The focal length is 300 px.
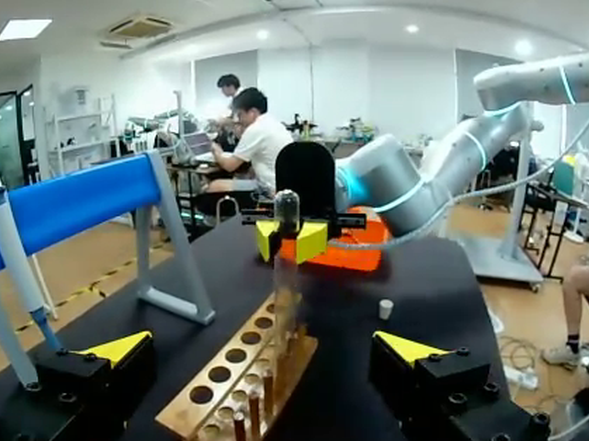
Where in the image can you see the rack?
(234, 403)

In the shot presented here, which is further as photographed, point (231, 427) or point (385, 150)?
point (385, 150)

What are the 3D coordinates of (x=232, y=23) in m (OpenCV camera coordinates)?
(-0.798, -2.840, 3.530)

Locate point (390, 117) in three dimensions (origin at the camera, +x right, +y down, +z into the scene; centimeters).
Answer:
(169.7, -179.1, 482.2)

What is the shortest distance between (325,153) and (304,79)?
17.704ft

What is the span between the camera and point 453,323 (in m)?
0.437

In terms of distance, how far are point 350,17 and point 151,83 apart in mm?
4009

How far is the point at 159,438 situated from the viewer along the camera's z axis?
23.8 centimetres

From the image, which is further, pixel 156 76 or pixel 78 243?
pixel 156 76

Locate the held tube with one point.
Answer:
(287, 284)

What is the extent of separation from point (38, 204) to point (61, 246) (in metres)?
3.059

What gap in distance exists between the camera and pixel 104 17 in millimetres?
2458

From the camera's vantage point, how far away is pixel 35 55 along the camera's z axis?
2.686 meters

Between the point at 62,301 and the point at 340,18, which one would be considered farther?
the point at 340,18

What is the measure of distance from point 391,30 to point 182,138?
11.833 feet

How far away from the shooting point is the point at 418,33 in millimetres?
3666

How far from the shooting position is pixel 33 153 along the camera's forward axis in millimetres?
3688

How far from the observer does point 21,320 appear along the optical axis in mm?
1280

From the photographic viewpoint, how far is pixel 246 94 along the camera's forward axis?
2.020 metres
